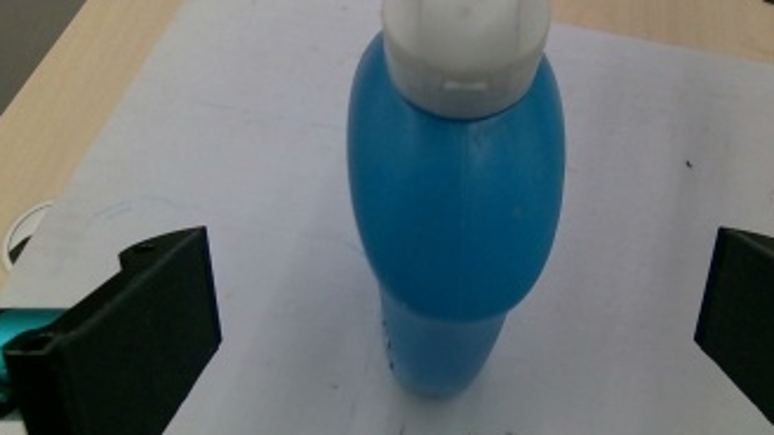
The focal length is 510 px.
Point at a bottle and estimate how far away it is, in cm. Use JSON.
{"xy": [455, 128], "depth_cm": 10.4}
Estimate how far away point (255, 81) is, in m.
0.331
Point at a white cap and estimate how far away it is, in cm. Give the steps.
Pixel: (464, 1)
Opposite edges: (384, 35), (546, 35)
Apparent size = 546 - 384 = 162 px
Physical size ≈ 3.0 cm
Distance from the camera = focal length * physical size / apparent size = 510 * 3.0 / 162 = 9.4 cm
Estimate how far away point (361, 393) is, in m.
0.248
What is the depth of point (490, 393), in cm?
24.8
